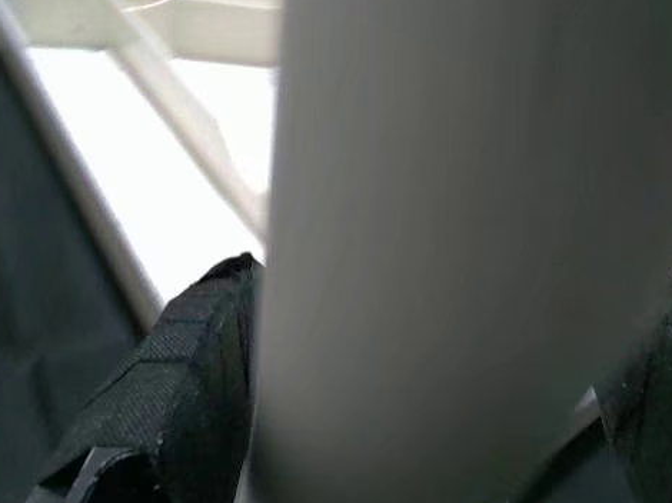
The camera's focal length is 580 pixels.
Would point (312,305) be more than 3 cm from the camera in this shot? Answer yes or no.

Yes.

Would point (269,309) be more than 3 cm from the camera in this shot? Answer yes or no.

Yes.

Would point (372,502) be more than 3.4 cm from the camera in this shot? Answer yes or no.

Yes.

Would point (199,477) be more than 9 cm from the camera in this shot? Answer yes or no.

No.

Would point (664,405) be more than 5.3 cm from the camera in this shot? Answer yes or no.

Yes.

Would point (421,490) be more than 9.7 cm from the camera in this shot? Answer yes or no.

No.

